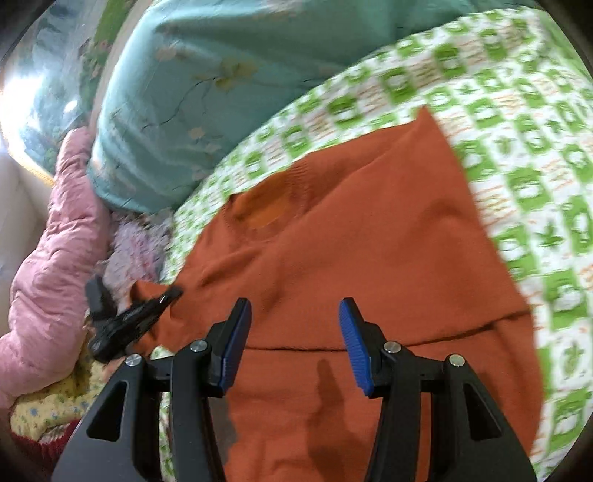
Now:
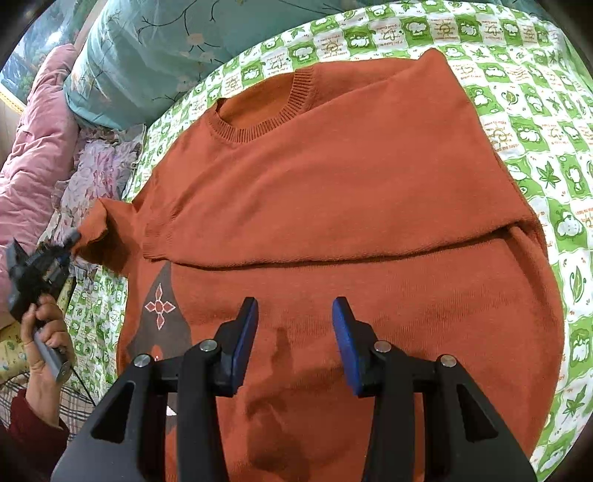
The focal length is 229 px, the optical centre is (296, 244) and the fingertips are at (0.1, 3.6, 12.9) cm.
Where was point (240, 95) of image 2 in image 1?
[247, 194]
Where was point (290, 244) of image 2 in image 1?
[303, 336]
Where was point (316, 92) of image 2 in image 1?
[312, 189]
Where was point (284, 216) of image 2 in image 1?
[296, 313]
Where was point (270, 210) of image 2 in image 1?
[285, 308]
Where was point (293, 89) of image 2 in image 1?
[291, 189]
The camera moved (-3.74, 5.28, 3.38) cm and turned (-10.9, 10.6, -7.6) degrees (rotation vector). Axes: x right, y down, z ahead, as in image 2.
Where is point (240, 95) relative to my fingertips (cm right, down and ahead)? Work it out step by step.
Match in image 1: (247, 194)
Lens distortion: too large to triangulate
Depth ≈ 24.1 cm
Right of the camera ≈ -7.1 cm
Down from the camera ≈ -19.2 cm
From the fingertips = (right, down, depth) - fingertips = (-7.1, -19.2, 24.1) - (0.1, 3.6, 12.9) = (-7.2, -22.8, 11.2) cm
Is that point where the fingertips would close? no
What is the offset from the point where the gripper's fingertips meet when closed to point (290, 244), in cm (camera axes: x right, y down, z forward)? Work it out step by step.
Match in image 1: (303, 336)
Lens distortion: too large to triangulate
Depth ≈ 17.9 cm
Right of the camera = (x - centre x) × depth / focal length = (290 - 296) × 17.9 / 229 = -0.5 cm
Down from the camera = (y - centre y) × depth / focal length = (244 - 244) × 17.9 / 229 = 0.0 cm
From the fingertips = (right, down, depth) - fingertips = (-0.5, 0.0, 17.9) - (0.1, 3.6, 12.9) = (-0.6, -3.6, 5.0) cm
Is that point where the fingertips would close? no
